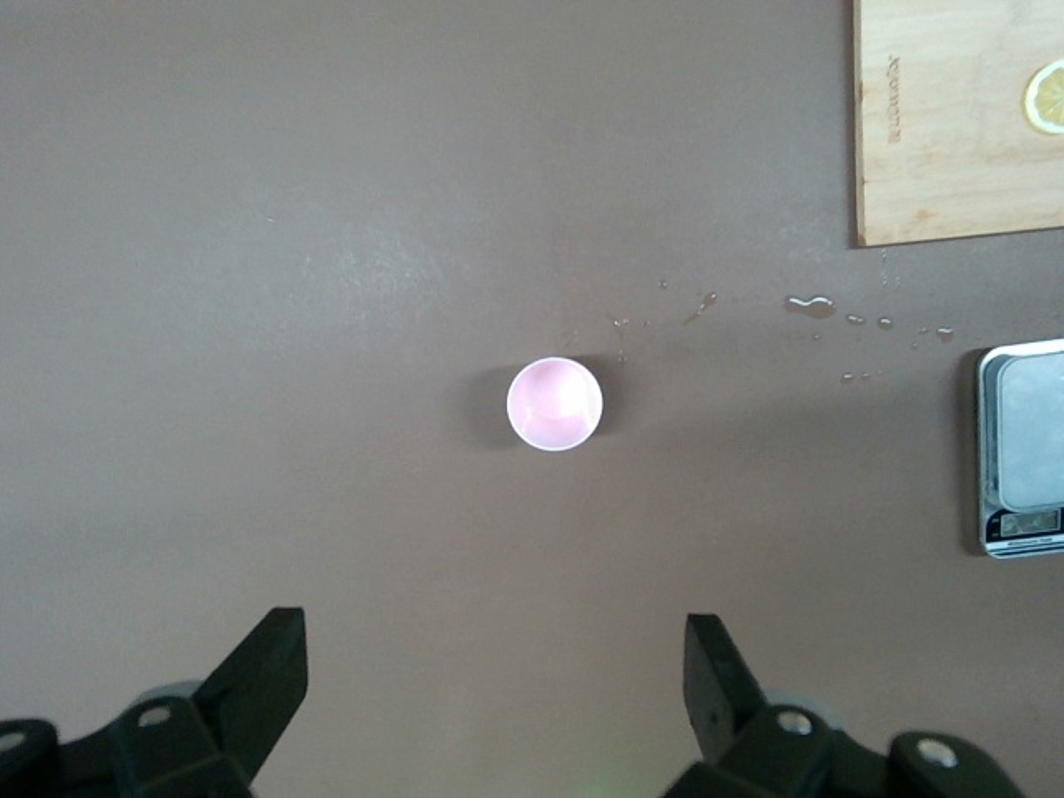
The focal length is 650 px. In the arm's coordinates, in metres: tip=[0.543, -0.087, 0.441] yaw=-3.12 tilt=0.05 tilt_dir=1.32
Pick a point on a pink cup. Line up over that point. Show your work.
Pink cup: pixel (556, 398)
Going straight down, the gripper lands at: (532, 410)
Error right in the picture ≈ 0.022 m
Error up in the picture ≈ 0.010 m
Picture right, in the arm's axes = (cos(yaw), sin(yaw)) = (cos(-3.12), sin(-3.12)) = (-1.000, -0.022)
Picture up, in the arm's axes = (-sin(yaw), cos(yaw)) = (0.022, -1.000)
Move = error right × picture right + error up × picture up = 0.022 × (-1.000, -0.022) + 0.010 × (0.022, -1.000) = (-0.022, -0.010) m
Target = tip + move = (0.543, -0.087) + (-0.022, -0.010) = (0.521, -0.097) m
Length of the move = √((-0.022)² + (-0.010)²) = 0.024 m
Lined up before the move (within 0.02 m)? 0.024 ≥ 0.02, so no
